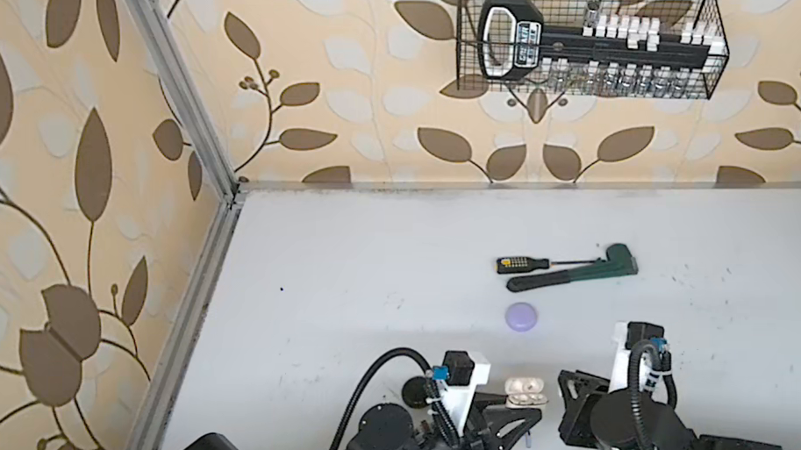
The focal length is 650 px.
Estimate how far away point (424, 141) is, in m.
1.187
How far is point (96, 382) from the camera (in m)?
0.885
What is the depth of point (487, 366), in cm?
71.5
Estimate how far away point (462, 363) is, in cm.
69.8
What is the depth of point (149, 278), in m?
1.012
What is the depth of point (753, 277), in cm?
109.3
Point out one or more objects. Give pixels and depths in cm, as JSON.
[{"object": "green handled tool", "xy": [532, 273], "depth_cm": 109.1}, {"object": "purple round earbud case", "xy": [521, 316], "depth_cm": 104.0}]
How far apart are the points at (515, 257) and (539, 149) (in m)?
0.235
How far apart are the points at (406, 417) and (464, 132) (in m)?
0.638
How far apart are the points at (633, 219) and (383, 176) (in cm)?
48.3
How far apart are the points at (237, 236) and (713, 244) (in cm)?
84.9
